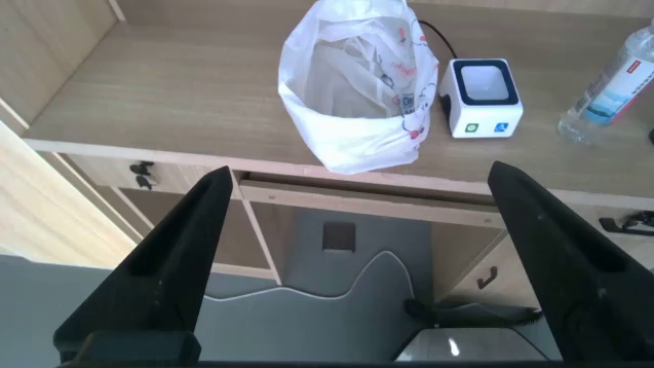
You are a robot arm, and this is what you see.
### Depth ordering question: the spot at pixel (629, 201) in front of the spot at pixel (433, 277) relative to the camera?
yes

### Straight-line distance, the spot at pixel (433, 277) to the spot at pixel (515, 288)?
around 25 centimetres

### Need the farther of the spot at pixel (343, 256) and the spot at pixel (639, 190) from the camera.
the spot at pixel (343, 256)

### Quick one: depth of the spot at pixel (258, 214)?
around 72 centimetres

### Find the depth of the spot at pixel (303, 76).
around 49 centimetres

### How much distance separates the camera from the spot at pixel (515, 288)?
around 87 centimetres

